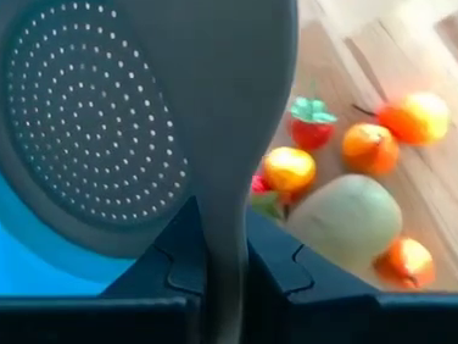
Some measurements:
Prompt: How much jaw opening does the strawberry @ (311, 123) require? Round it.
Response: around 3 cm

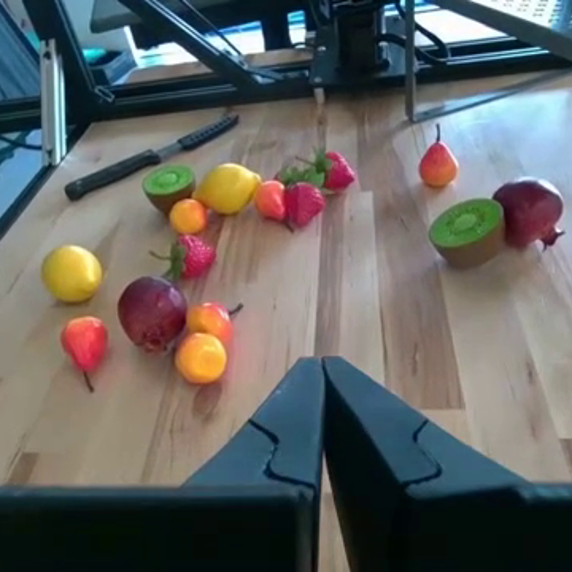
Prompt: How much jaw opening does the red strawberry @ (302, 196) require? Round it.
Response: around 3 cm

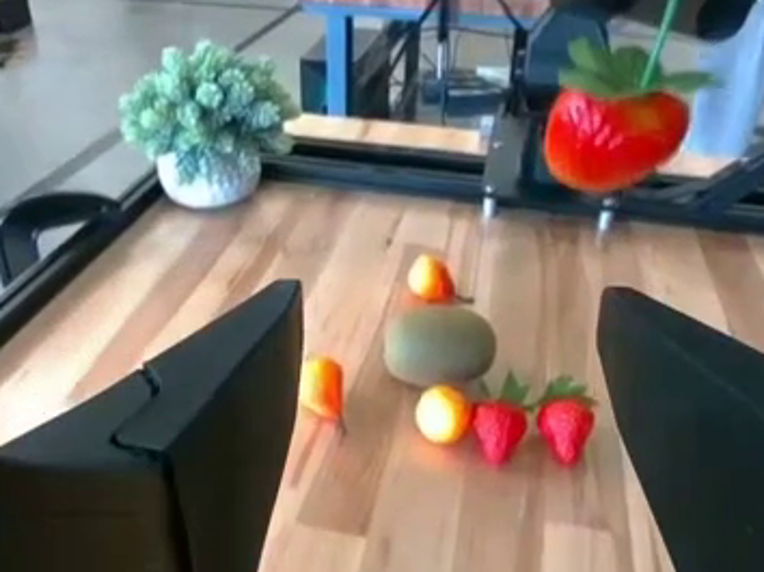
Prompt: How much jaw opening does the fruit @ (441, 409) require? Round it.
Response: around 3 cm

